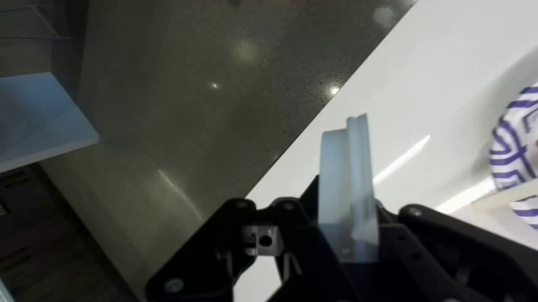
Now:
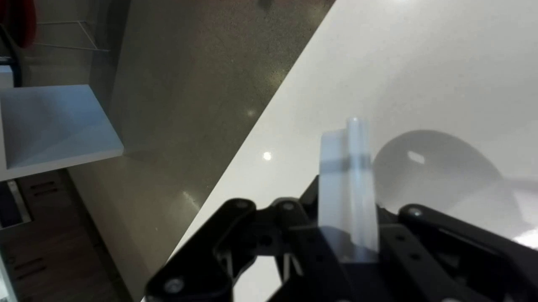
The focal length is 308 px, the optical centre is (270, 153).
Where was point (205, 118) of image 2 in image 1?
[183, 107]
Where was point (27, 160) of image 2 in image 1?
[2, 156]
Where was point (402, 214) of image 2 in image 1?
on the gripper
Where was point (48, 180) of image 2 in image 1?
[17, 171]
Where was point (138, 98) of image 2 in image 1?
[110, 87]
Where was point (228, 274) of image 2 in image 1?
on the gripper
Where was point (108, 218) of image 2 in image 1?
[87, 204]
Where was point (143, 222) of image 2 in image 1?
[126, 206]
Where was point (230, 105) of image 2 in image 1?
[206, 94]
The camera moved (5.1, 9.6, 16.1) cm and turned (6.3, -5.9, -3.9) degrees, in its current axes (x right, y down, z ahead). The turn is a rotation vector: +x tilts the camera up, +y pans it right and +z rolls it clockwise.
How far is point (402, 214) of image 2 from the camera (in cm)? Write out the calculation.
In image 1: it moves with the camera, so can't triangulate
Depth ≈ 12.2 cm
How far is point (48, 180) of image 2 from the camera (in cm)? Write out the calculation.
In image 1: (17, 171)
Lens distortion: small
Corrected for the turn = (17, 171) rotated by (-6.3, 5.9, 3.9) degrees = (62, 188)
Parallax in x = 62 - 48 = 14 px
Pixels from centre = 62 - 270 = -208 px
Depth = (focal length * move right - pixels from centre * move ahead) / parallax = (308 * 5.1 - (-208) * 16.1) / 14 = (1570.8 - (-3348.8)) / 14 = 4919.6 / 14 = 351.4 cm
